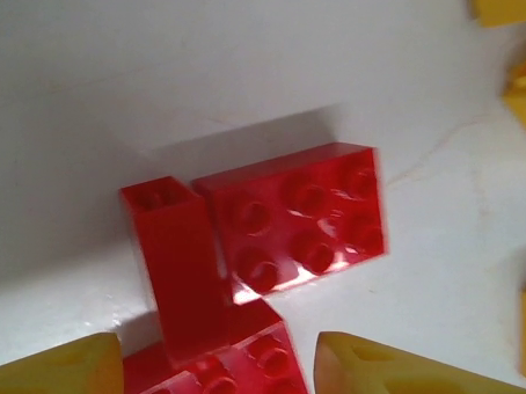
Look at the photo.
Prompt: how much left or right till im lined up with the red legos seen at 292,217
Report lengths in inches.
Response: right by 0.8

Prompt: How far must I push the gripper forward so the fingertips line up with the red legos seen at 292,217 in inches? Just the number.
Response: 1.3

Prompt: which way in the cam pic up or down so the jaws face the red legos seen at 292,217
Response: up

